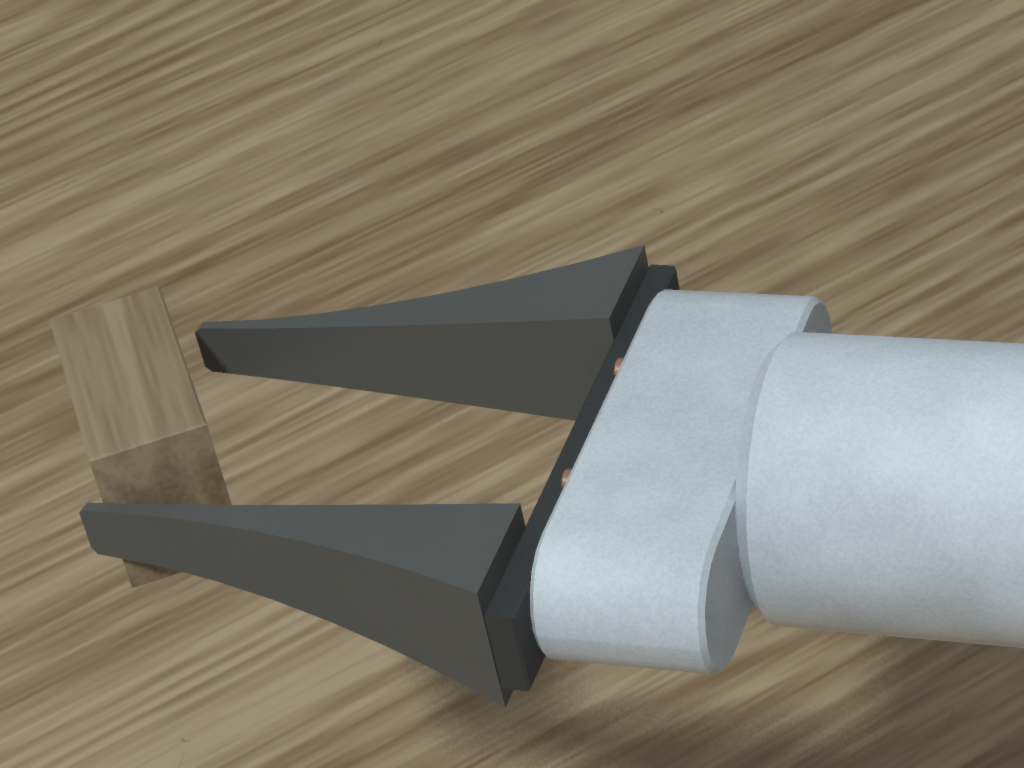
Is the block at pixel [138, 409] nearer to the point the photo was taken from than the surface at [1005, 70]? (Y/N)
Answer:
Y.
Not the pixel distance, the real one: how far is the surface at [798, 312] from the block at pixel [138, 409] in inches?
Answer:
5.2 inches.
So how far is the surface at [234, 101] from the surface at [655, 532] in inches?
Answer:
17.9 inches.
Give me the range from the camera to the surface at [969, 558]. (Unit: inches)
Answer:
20.8 inches.
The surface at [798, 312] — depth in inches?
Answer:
23.0 inches.
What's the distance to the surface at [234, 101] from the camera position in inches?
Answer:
37.9 inches.
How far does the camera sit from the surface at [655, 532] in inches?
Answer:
21.2 inches.
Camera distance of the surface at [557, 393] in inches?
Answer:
24.0 inches.
